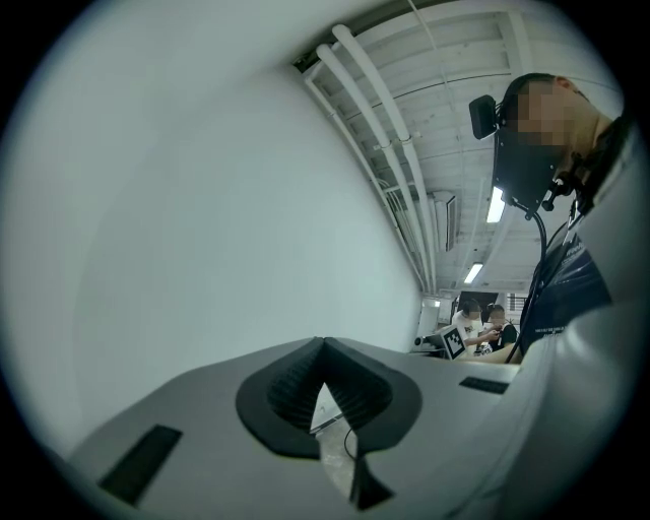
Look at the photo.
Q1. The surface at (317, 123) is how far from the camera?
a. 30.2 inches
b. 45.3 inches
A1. b

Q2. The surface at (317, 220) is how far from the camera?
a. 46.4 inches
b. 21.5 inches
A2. a

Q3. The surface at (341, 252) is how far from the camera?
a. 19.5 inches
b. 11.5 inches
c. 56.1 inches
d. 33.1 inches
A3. c

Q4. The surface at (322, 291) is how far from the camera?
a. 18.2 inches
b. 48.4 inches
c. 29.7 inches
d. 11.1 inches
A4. b

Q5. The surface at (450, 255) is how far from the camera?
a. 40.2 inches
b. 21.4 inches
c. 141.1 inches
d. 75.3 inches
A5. c

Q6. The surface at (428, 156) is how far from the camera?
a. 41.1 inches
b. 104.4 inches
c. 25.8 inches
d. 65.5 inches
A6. d

